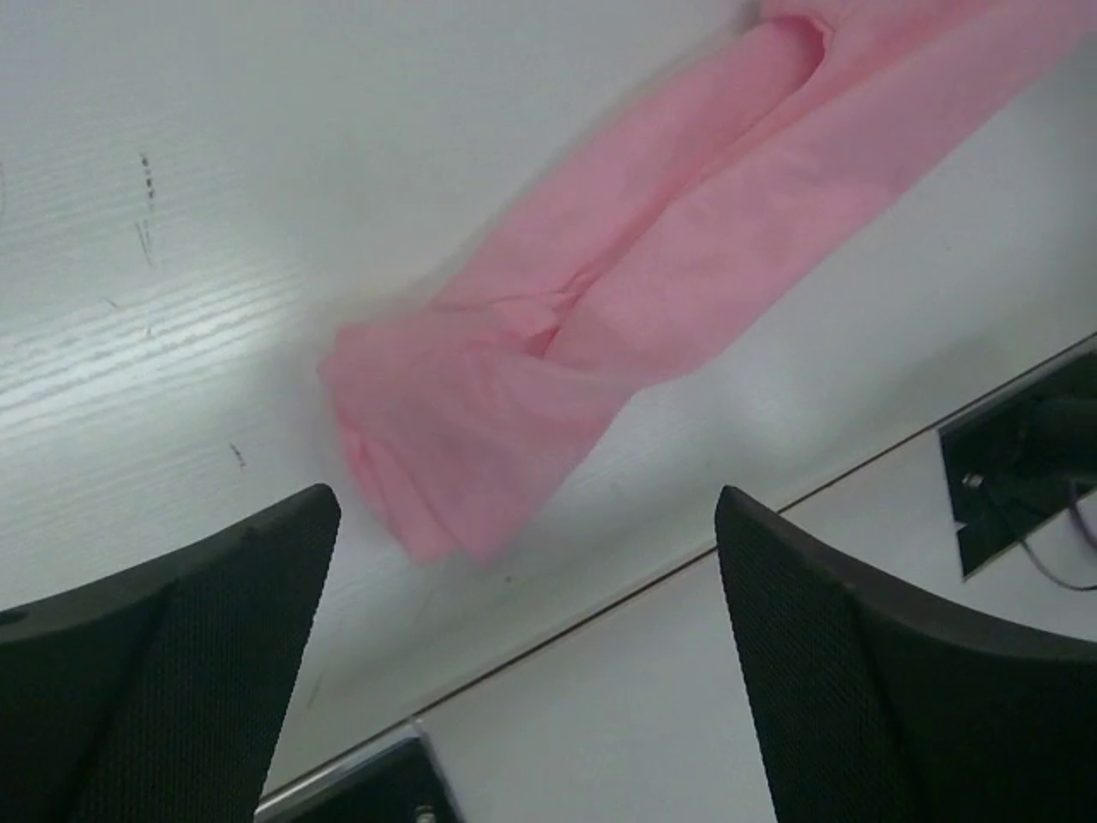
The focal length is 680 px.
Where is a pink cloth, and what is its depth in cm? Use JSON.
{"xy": [653, 247], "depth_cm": 36.6}
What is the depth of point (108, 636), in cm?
7.2
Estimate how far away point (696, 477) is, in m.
0.419
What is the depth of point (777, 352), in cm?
43.4
